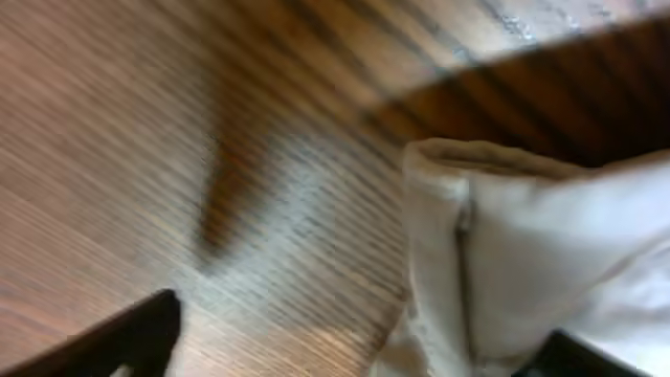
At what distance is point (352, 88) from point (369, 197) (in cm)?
2.7

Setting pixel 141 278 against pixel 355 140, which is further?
pixel 141 278

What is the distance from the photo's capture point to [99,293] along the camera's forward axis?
0.115 meters

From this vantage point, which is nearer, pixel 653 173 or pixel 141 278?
pixel 653 173

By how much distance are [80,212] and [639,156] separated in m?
0.141

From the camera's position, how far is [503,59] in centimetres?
6.5

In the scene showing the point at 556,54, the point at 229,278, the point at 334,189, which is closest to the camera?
the point at 556,54

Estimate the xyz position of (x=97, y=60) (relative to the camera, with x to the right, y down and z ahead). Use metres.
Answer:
(-0.052, -0.028, 0.074)

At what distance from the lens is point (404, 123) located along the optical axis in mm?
74

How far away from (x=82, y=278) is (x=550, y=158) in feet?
0.463

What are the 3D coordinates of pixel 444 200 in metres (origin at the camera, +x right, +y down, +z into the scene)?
(0.025, 0.003, 0.078)

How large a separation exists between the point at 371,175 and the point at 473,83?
2.9 cm

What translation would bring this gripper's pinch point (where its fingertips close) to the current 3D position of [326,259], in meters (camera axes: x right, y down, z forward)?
(-0.002, -0.014, 0.001)

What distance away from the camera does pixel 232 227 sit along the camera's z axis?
9.4 centimetres

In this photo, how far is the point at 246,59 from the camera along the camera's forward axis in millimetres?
71

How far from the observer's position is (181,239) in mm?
98

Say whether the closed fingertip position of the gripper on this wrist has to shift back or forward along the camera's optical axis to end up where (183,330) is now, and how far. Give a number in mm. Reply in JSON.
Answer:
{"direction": "forward", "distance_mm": 25}

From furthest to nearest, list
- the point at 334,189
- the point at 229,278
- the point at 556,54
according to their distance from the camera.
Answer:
the point at 229,278, the point at 334,189, the point at 556,54

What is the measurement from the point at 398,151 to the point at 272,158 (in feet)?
0.097

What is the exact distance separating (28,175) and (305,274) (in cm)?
8.1

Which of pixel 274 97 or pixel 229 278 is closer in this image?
pixel 274 97

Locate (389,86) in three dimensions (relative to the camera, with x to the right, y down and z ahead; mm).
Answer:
(11, -21, 70)

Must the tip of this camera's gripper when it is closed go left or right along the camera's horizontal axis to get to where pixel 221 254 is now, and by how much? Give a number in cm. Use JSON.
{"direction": "left", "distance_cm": 3.3}

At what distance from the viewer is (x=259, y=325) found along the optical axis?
114 millimetres

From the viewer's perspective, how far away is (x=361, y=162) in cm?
8.0

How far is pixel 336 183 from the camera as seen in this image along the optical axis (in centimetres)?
8.3

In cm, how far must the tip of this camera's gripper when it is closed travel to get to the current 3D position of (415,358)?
3.5
